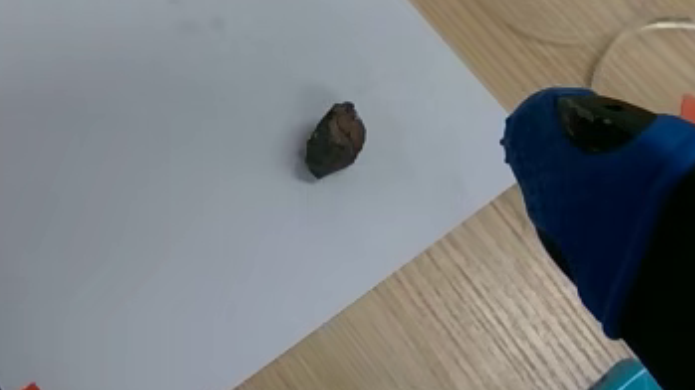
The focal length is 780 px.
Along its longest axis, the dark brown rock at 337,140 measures 2.8 centimeters.
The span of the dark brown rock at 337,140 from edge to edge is 1.8 centimeters.
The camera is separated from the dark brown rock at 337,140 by 27.8 centimeters.
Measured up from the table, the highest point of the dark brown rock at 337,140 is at 2.2 centimeters.
